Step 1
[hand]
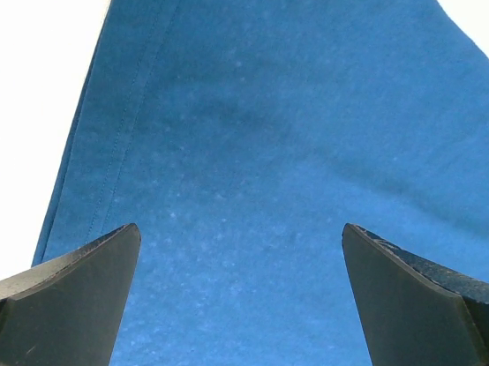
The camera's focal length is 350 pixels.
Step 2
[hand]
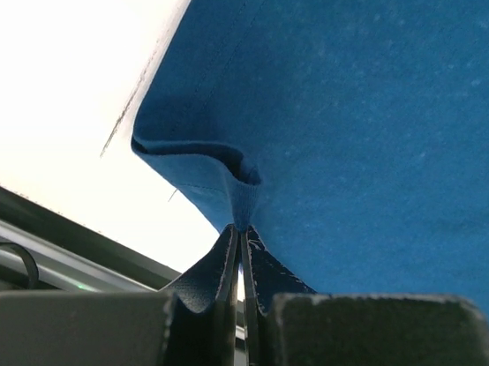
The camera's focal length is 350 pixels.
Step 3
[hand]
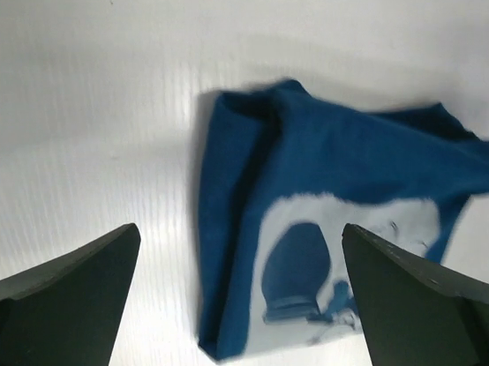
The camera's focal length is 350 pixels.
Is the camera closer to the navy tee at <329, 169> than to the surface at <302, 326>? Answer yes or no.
yes
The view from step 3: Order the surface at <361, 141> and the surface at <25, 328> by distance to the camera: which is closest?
surface at <25, 328>
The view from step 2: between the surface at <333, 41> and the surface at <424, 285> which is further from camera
surface at <424, 285>
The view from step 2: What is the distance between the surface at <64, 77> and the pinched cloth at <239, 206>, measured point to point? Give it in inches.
3.7
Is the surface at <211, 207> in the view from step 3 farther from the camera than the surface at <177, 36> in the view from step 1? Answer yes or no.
yes
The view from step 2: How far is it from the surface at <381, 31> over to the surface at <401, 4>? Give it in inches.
0.5
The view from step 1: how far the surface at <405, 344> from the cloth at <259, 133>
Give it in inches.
5.2
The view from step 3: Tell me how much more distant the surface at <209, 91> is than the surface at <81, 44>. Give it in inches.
1.3
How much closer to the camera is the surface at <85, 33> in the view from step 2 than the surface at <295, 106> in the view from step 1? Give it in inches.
2.1
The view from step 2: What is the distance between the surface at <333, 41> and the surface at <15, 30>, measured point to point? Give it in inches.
5.2
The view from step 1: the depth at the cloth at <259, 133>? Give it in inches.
7.7
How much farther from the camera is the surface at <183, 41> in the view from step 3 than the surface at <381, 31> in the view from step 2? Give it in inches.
2.0
